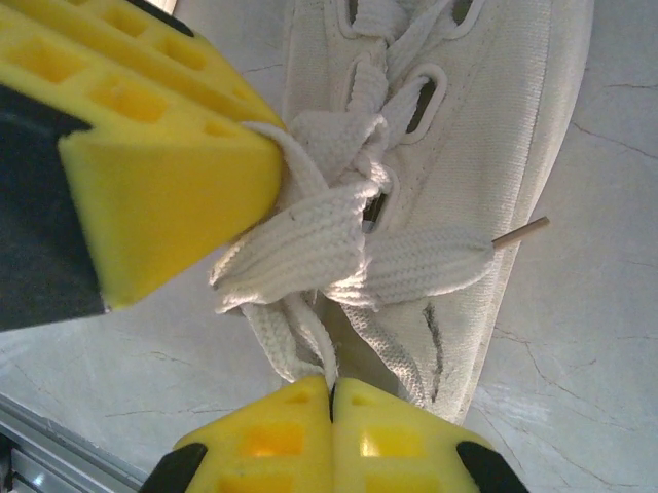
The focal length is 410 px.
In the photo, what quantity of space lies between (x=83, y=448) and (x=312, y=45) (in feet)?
1.083

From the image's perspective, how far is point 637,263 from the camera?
0.143m

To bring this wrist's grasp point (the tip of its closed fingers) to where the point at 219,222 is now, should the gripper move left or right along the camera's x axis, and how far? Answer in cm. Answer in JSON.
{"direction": "left", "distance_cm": 2.2}

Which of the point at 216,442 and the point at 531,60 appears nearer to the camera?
the point at 216,442

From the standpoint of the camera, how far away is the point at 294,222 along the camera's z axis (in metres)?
0.083

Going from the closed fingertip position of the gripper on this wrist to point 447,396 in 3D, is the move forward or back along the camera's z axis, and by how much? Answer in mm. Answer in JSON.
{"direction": "forward", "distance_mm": 22}

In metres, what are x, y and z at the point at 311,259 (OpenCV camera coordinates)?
(-0.003, 0.002, 0.084)

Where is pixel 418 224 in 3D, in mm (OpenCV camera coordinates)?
(27, -7, 114)

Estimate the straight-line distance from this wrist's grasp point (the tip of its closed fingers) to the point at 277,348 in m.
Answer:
0.018

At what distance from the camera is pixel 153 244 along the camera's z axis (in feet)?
0.225

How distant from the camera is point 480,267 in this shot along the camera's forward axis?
0.356ft

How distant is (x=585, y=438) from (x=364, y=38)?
170mm

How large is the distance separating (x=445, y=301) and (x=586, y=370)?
89 mm

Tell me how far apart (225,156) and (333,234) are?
26 millimetres

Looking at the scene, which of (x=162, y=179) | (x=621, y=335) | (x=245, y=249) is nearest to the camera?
(x=162, y=179)

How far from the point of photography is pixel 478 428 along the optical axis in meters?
0.176

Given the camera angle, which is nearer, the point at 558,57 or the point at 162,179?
the point at 162,179

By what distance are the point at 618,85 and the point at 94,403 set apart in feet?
1.147

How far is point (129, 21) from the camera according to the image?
84 mm

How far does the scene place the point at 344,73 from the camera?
123 millimetres

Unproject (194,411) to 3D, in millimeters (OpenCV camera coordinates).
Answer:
(-79, 100, 247)

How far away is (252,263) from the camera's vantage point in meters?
0.091

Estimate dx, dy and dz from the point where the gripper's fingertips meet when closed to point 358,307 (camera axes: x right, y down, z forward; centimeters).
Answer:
(0.7, -2.0, 0.9)

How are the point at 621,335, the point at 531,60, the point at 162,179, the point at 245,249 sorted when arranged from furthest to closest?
the point at 621,335, the point at 531,60, the point at 245,249, the point at 162,179

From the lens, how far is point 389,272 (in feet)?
0.338

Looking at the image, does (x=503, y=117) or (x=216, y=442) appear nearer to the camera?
(x=216, y=442)

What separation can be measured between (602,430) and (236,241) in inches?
6.29
